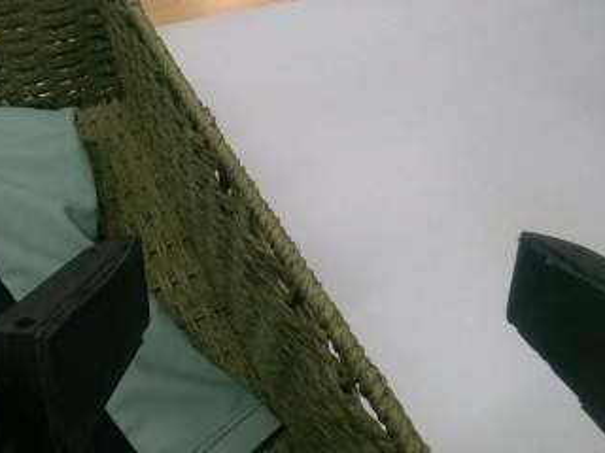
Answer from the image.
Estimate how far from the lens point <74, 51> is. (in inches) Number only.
11.1

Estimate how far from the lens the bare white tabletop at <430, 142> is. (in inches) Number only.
13.2

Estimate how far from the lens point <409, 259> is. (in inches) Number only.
10.5

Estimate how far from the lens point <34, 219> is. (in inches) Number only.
7.4

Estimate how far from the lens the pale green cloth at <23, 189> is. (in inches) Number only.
7.5

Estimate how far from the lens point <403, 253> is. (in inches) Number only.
10.6

